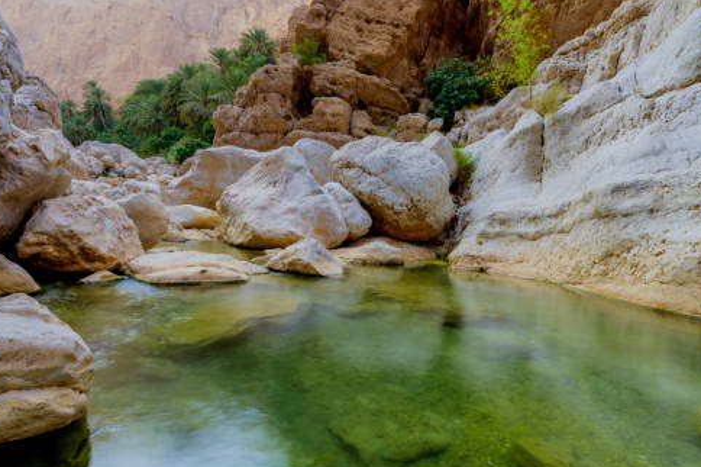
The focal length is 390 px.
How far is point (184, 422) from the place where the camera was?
1.78m

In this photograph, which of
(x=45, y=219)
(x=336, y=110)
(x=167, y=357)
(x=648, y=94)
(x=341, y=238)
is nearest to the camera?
(x=167, y=357)

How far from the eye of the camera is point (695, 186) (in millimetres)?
3622

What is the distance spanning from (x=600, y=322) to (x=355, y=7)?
23.6 meters

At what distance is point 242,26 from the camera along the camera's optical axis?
6256cm

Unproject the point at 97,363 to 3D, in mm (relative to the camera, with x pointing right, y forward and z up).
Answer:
(-1449, 2361, -744)

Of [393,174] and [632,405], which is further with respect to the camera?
[393,174]

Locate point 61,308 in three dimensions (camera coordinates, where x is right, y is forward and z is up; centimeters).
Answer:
(-236, 336, -61)

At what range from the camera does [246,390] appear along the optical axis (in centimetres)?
208

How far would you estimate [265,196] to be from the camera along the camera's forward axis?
7.41 m

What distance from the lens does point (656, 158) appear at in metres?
4.25

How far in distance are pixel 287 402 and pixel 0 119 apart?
3.42m

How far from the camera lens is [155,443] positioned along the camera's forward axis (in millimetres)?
1633

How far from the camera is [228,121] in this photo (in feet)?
66.5

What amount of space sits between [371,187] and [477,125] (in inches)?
259

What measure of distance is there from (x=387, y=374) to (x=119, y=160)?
96.1ft

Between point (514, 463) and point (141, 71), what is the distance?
63.4 meters

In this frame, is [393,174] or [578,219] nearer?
[578,219]

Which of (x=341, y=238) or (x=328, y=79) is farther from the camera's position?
(x=328, y=79)

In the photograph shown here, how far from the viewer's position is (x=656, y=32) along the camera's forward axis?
245 inches

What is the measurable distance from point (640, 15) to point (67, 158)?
1056cm

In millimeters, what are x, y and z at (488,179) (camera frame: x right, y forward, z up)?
(2884, 7819, 1131)

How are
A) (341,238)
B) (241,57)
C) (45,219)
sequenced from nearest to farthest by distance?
1. (45,219)
2. (341,238)
3. (241,57)
